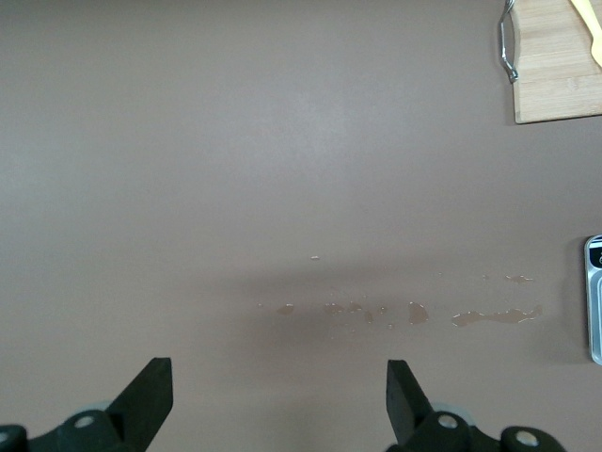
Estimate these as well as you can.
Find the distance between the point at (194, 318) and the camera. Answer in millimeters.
About 593 millimeters from the camera.
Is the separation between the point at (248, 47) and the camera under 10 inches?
no
